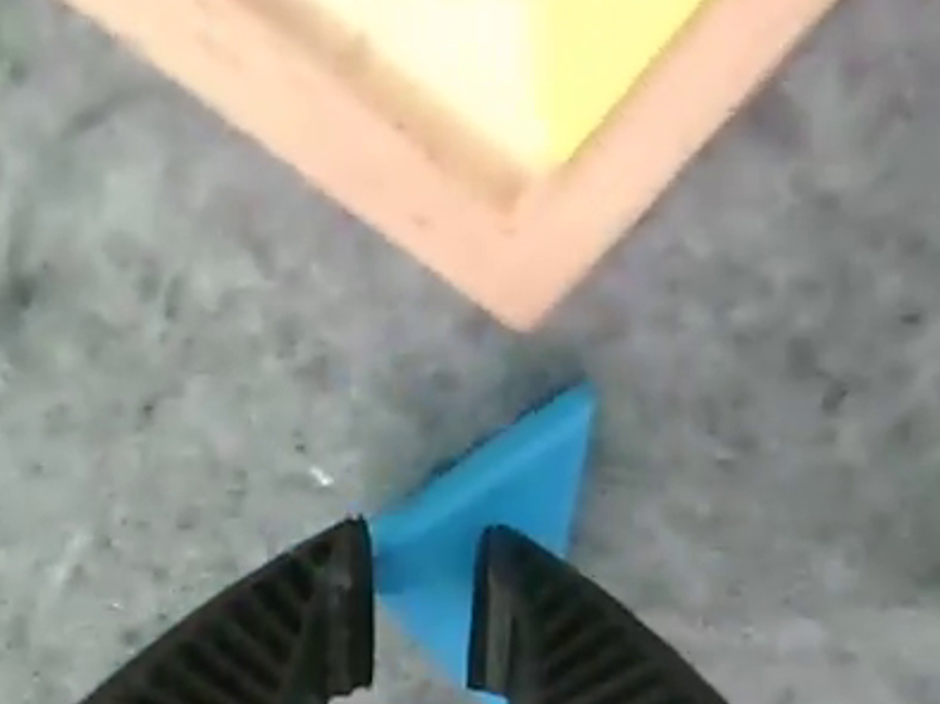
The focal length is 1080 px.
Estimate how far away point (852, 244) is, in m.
0.115
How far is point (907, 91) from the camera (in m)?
0.107
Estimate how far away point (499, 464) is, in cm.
11.9
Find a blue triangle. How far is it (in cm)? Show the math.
Position in the image: (514, 483)
Edges: (401, 622), (590, 382)
Apparent size = √((590 - 401)² + (622 - 382)²) = 305 px
Physical size ≈ 3.5 cm
Distance = focal length × physical size / apparent size = 1080 × 3.5 / 305 = 12.4 cm
